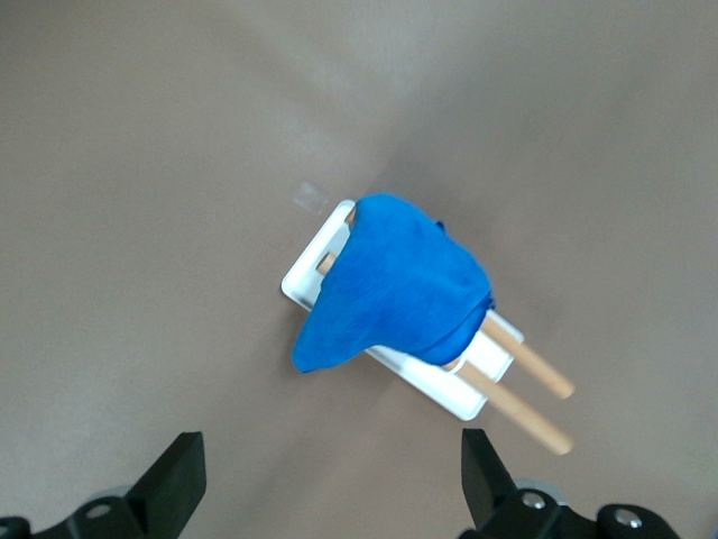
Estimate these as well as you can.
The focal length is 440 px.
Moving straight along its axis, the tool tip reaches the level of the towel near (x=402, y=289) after 11.6 cm.
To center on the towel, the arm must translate right.
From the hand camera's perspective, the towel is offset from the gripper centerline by 4.3 cm up.
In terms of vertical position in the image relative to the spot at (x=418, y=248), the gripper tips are further down.
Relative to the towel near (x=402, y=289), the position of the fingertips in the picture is lower.
